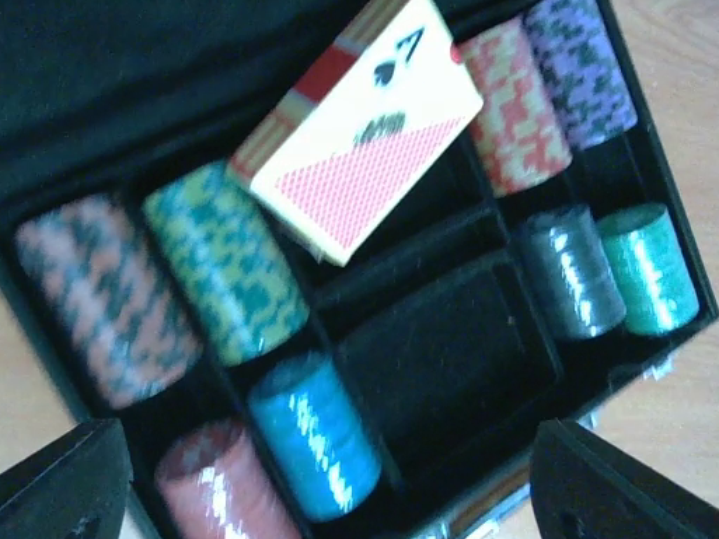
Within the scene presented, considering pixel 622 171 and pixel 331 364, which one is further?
pixel 622 171

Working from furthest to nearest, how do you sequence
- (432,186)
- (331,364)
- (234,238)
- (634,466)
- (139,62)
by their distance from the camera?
(432,186) → (331,364) → (234,238) → (139,62) → (634,466)

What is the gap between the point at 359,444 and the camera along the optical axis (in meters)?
0.221

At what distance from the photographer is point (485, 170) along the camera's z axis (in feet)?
0.832

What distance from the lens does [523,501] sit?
11.60 inches

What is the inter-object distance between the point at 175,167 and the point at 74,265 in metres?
0.051

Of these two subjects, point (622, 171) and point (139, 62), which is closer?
point (139, 62)

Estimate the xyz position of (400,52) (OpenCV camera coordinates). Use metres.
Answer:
(0.014, -0.077, 0.193)

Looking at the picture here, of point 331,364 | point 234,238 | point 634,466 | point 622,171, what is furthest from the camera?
point 622,171

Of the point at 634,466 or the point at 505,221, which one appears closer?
the point at 634,466

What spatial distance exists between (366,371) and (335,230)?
0.248ft

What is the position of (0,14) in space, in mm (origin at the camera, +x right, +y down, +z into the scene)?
(-87, -62, 126)

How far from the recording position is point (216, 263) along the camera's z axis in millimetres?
193

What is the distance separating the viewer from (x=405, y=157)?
21.8 cm

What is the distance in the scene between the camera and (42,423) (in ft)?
0.699

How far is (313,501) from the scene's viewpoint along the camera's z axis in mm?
217

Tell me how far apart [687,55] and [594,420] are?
0.727 ft

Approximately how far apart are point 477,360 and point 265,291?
127 millimetres

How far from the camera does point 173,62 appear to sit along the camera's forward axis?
7.20 inches

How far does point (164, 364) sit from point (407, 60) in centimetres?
13.8

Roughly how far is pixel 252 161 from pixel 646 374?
8.91 inches

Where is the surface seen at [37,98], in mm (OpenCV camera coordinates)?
(-98, -52, 158)

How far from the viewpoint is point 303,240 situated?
8.73 inches
